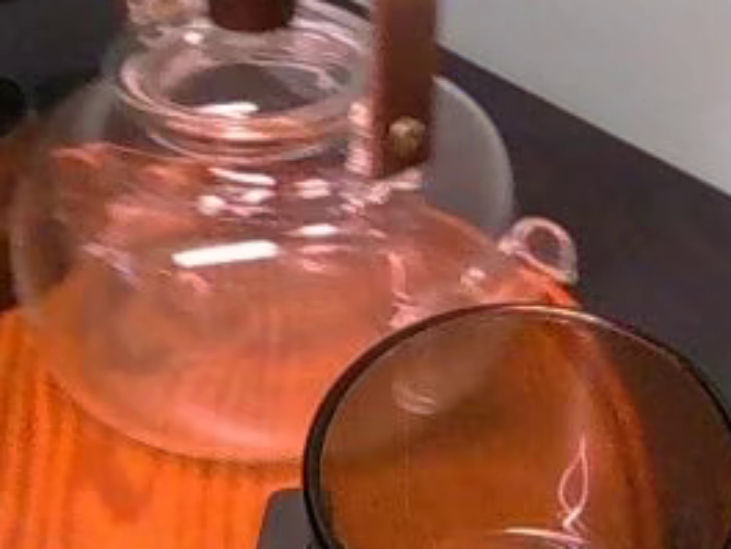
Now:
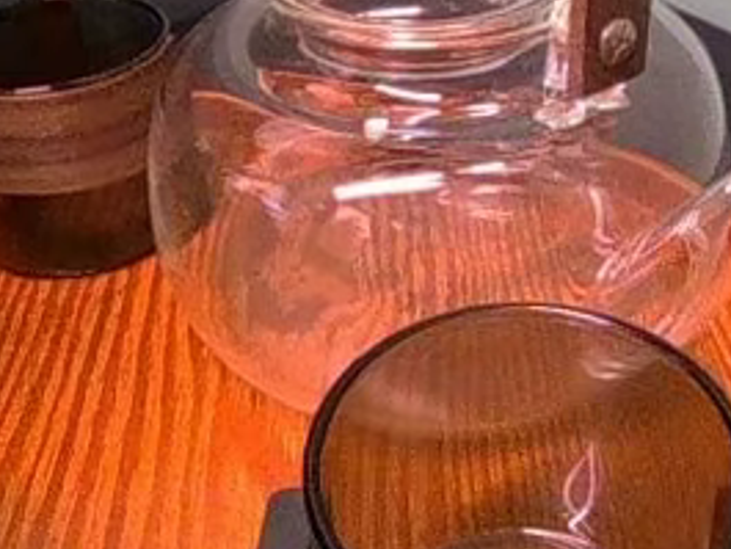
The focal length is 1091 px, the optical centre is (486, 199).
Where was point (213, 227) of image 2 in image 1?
[69, 286]
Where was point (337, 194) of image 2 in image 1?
[179, 260]
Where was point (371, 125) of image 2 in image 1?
[208, 202]
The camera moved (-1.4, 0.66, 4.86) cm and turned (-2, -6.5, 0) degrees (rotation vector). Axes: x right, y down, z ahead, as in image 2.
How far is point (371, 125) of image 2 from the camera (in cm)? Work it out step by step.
In image 1: (208, 202)
Lens distortion: small
With the camera's turn undone = (208, 202) rotated by (2, 6.5, 0) degrees = (337, 164)
Shift in y = 164 - 125 = 39 px
Pixels from centre = 164 - 199 = -35 px
Depth = (focal length · move down - pixels from centre · move ahead) / shift = (1091 · 0.66 - (-35) · 4.86) / 39 = (720.06 - (-170.1)) / 39 = 890.16 / 39 = 22.8 cm
